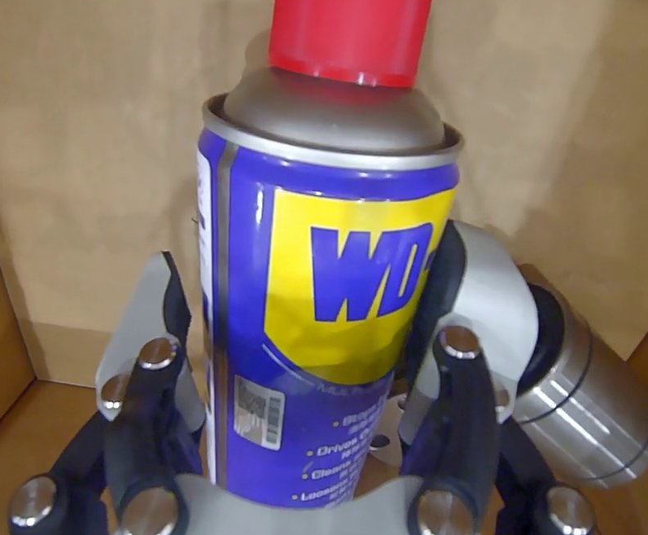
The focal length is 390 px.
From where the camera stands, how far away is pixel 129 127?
128 millimetres

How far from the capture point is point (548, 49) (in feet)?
0.367

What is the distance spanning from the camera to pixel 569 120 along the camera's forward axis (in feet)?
0.403

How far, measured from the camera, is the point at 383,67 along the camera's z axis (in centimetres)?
7.5

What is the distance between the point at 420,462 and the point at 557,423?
71 millimetres

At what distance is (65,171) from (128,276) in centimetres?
4.8

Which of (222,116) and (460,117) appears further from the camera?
(460,117)

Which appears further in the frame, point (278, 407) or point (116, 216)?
point (116, 216)

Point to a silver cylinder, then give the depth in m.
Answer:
(588, 406), 0.122 m

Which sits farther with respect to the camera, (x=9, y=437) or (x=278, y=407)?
(x=9, y=437)

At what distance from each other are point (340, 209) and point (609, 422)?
120 mm

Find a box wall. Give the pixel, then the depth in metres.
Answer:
(92, 40), 0.112 metres

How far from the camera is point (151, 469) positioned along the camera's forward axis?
67 millimetres

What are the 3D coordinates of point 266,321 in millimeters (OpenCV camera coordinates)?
(-14, 12, 88)

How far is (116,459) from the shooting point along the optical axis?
0.228 feet

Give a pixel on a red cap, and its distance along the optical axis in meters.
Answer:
[353, 1], 0.069 meters

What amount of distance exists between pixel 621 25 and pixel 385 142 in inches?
3.83

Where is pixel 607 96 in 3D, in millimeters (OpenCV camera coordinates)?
(90, -54, 118)

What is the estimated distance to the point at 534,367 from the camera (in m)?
0.120

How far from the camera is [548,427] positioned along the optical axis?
123 millimetres
